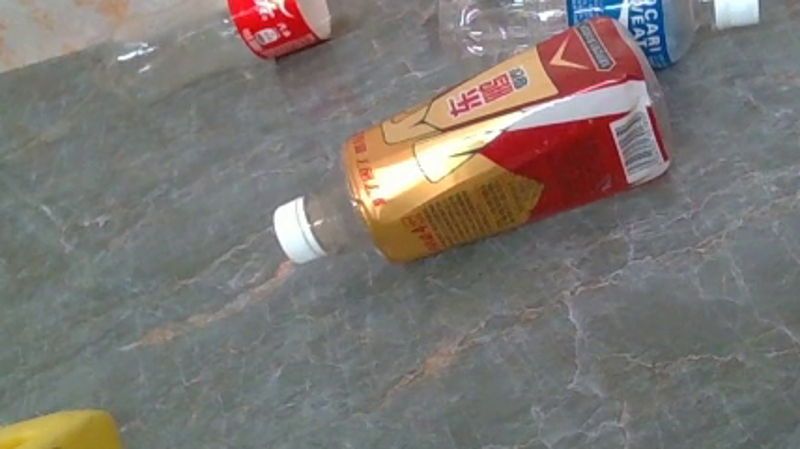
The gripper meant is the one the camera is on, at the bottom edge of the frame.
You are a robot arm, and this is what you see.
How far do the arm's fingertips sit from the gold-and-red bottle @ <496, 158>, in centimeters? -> Distance is 22.0 centimetres.
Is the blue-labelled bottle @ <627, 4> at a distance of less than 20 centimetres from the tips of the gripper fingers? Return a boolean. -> False
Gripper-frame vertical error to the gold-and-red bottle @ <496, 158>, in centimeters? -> Move the gripper 5.8 centimetres down.
